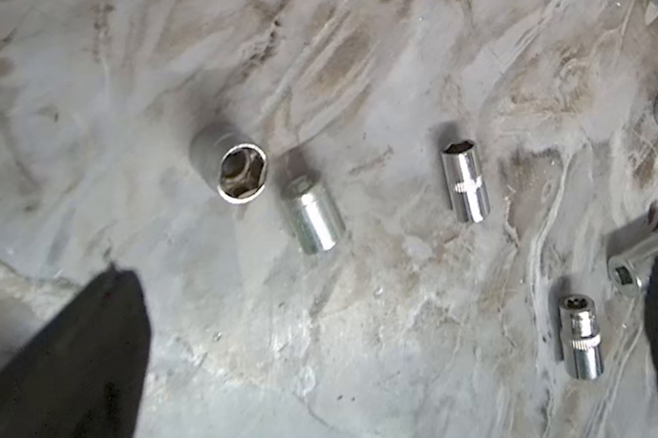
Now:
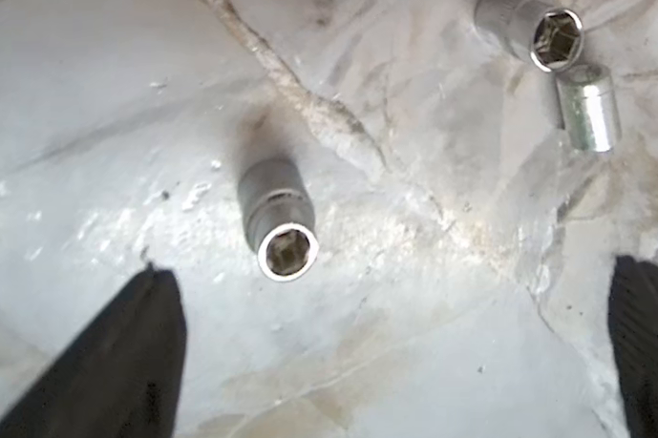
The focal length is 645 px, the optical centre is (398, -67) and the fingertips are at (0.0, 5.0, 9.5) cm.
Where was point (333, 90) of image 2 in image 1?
[54, 268]
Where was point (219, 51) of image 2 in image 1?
out of view
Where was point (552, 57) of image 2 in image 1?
[248, 187]
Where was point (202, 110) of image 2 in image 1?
out of view
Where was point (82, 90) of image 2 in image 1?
out of view
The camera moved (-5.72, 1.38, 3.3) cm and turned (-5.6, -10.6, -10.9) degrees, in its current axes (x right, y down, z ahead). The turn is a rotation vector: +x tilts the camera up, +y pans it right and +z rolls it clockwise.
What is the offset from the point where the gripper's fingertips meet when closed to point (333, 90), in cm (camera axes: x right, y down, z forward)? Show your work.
Same point in image 1: (54, 268)
Lens distortion: small
Corrected for the turn = (54, 268) rotated by (5.6, 10.6, 10.9) degrees = (161, 118)
Shift in x = 161 - 333 = -172 px
Pixels from centre = 161 - 398 = -237 px
Depth = (focal length * move right - pixels from centre * move ahead) / shift = (645 * (-5.72) - (-237) * 3.3) / (-172) = (-3689.4 - (-782.1)) / (-172) = -2907.3 / (-172) = 16.9 cm
Right of the camera ~ -1.7 cm
Down from the camera ~ 3.8 cm
From the fingertips = (right, down, depth) - fingertips = (-1.7, 3.8, 16.9) - (0.0, 5.0, 9.5) = (-1.7, -1.2, 7.4) cm
If I closed now, would that point be between the fingertips? no
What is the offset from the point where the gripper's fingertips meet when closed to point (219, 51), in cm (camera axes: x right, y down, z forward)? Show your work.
Same point in image 1: out of view, so can't triangulate
Depth by eye ~ 15.9 cm
Right of the camera ~ -4.4 cm
Down from the camera ~ 2.7 cm
From the fingertips = (right, down, depth) - fingertips = (-4.4, 2.7, 15.9) - (0.0, 5.0, 9.5) = (-4.4, -2.3, 6.4) cm
If I closed now, would that point be between the fingertips? no
